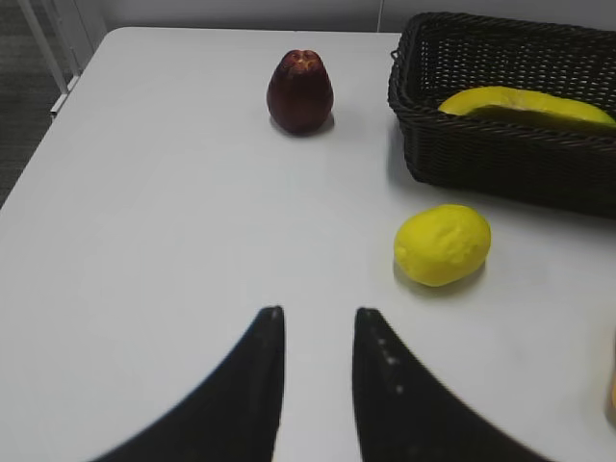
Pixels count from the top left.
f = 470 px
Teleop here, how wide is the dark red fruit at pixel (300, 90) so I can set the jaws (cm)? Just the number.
6.7
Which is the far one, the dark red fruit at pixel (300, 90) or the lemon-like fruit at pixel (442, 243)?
dark red fruit
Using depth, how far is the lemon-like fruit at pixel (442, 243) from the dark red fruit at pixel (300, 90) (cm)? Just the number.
21.5
